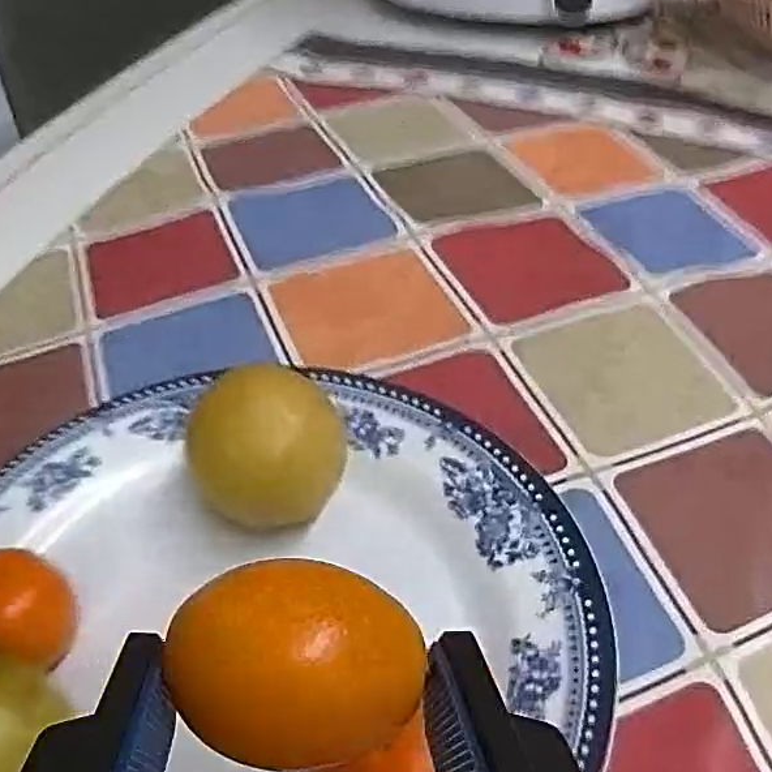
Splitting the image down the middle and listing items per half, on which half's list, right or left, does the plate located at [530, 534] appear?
right
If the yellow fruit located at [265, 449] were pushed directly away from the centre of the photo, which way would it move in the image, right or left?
left
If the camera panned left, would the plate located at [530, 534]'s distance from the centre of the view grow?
yes
